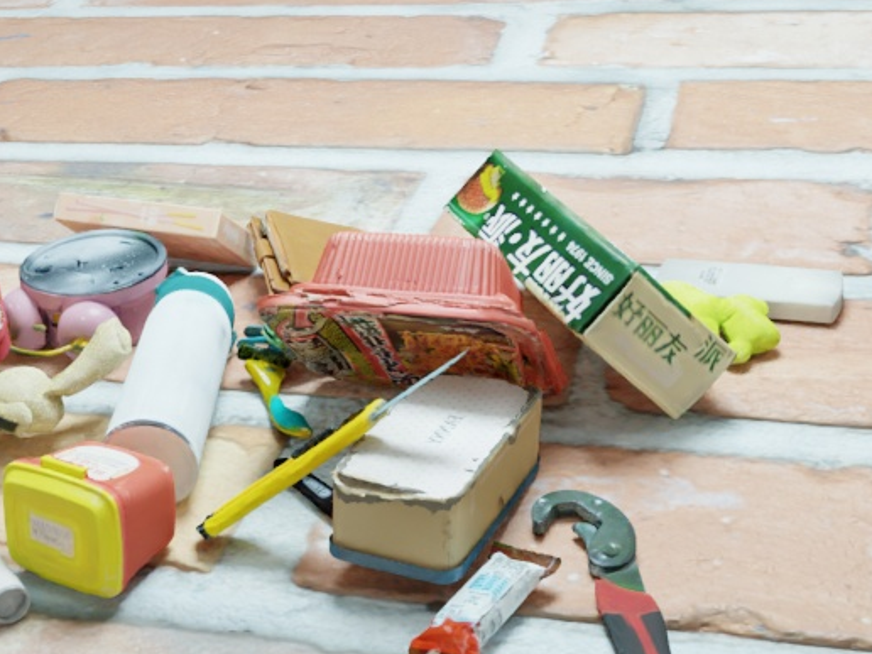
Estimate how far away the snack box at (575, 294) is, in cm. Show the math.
Edge pixels: (471, 176), (708, 390)
Physical size across the line of sight ≈ 22.5 cm
Size in the image = sqrt((708 - 471)^2 + (390 - 176)^2) = 319 px
Focal length ≈ 1550 px
Depth = focal length * physical size / size in the image = 1550 * 22.5 / 319 = 109.3 cm
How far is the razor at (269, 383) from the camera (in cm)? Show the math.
Edge pixels: (249, 329), (303, 439)
Physical size across the line of sight ≈ 8.6 cm
Size in the image = sqrt((303 - 249)^2 + (439 - 329)^2) = 123 px
Depth = focal length * physical size / size in the image = 1550 * 8.6 / 123 = 108.4 cm
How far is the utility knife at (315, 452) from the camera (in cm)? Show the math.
Edge pixels: (200, 534), (465, 353)
Physical size across the line of sight ≈ 19.3 cm
Size in the image = sqrt((465 - 200)^2 + (534 - 353)^2) = 321 px
Depth = focal length * physical size / size in the image = 1550 * 19.3 / 321 = 93.2 cm
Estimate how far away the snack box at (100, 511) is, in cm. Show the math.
Edge pixels: (3, 513), (175, 513)
Physical size across the line of sight ≈ 10.6 cm
Size in the image = 175 - 3 = 172 px
Depth = focal length * physical size / size in the image = 1550 * 10.6 / 172 = 95.5 cm
